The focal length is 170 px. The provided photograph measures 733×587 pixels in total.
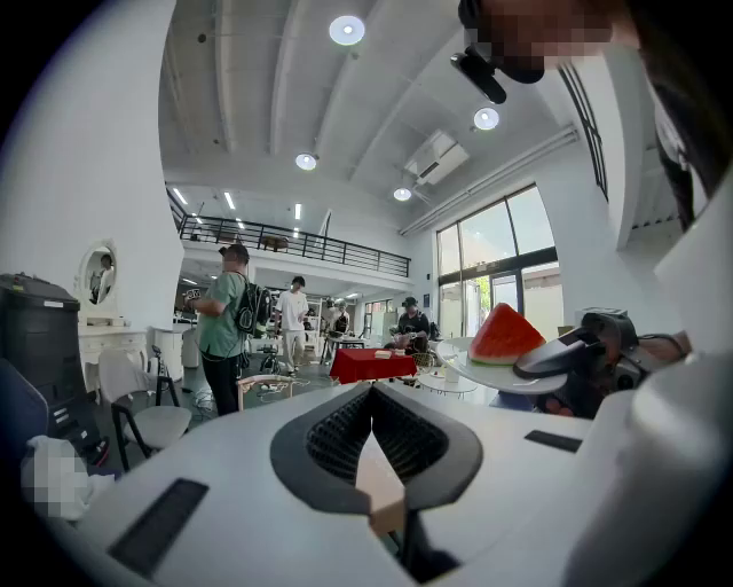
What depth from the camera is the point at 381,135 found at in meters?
3.755

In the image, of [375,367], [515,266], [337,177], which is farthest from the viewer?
[337,177]

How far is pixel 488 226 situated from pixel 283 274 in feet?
20.325

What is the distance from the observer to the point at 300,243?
16.764 ft

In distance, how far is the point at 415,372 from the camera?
1.866 metres

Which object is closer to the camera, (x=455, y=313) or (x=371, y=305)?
(x=455, y=313)

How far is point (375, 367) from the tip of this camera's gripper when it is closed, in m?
1.690

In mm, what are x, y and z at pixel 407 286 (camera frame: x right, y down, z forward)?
(1369, -407, 6246)

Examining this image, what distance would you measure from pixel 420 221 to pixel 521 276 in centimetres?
378.1

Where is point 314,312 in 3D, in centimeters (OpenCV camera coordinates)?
(-162.6, 44.9, 494.3)

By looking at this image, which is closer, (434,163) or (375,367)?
(375,367)

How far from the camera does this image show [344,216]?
5.963 metres

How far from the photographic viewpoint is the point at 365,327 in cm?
830.8

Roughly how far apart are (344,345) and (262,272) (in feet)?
11.257

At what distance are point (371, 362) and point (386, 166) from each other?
5.805 m

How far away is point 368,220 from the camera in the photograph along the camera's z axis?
20.514 ft

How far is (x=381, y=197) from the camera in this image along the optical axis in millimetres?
6212

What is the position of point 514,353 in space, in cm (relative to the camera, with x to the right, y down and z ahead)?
(15.9, 6.2, 15.3)

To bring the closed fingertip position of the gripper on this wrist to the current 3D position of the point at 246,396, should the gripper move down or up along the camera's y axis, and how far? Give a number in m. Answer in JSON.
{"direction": "down", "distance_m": 1.247}

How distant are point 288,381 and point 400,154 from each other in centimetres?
600.9

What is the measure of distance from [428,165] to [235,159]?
6117 millimetres

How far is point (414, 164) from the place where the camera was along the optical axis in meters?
4.011

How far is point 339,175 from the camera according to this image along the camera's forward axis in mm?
5353

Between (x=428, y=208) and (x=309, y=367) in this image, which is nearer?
(x=309, y=367)

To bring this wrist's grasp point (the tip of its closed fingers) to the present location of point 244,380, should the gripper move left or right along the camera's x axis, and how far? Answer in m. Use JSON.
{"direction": "left", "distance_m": 0.817}

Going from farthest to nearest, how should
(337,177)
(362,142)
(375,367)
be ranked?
(337,177) > (362,142) > (375,367)

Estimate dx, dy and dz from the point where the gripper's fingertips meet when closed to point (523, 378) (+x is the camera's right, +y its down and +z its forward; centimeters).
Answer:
(13.8, 2.4, 1.3)
